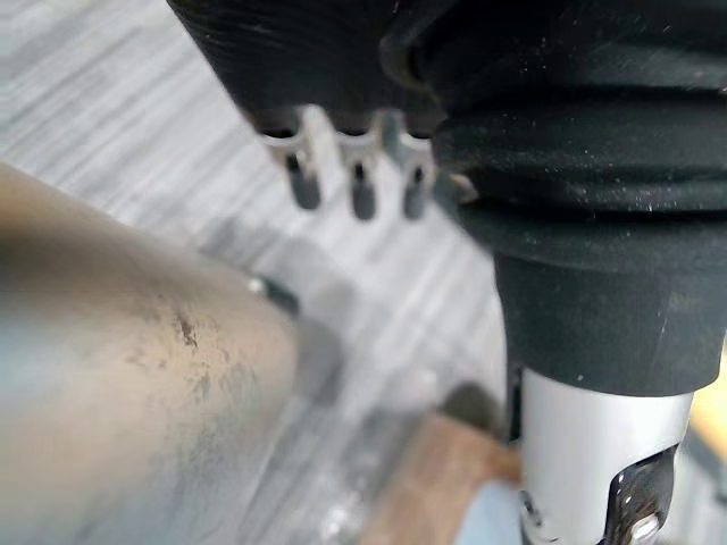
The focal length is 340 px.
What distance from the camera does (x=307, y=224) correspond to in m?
0.58

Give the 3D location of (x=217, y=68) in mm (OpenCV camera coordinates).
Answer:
(-37, -50, 82)

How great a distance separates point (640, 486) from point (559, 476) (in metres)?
0.01

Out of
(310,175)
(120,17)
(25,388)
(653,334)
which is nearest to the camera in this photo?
(653,334)

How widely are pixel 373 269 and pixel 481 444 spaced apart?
32.0cm

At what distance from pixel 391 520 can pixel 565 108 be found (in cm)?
61.9

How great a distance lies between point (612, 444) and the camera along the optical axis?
68mm

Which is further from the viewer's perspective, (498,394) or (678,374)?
(498,394)

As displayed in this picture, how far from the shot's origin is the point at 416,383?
0.61m

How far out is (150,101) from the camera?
532 millimetres

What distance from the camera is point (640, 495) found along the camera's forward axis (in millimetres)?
73

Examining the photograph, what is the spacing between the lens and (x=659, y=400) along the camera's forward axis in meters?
0.06

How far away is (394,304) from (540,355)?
1.792 ft

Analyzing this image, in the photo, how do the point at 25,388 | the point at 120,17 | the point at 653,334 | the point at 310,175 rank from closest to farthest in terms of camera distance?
1. the point at 653,334
2. the point at 25,388
3. the point at 310,175
4. the point at 120,17

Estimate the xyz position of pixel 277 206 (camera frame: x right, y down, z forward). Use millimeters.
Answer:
(-157, -125, 569)

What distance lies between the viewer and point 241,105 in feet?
0.32

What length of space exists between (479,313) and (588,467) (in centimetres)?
62.4

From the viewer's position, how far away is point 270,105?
0.10 meters

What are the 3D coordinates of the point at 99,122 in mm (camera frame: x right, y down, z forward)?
(-401, -235, 508)

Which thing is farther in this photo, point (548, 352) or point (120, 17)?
point (120, 17)

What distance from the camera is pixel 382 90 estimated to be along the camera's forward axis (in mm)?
92

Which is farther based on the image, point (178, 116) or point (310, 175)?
point (178, 116)
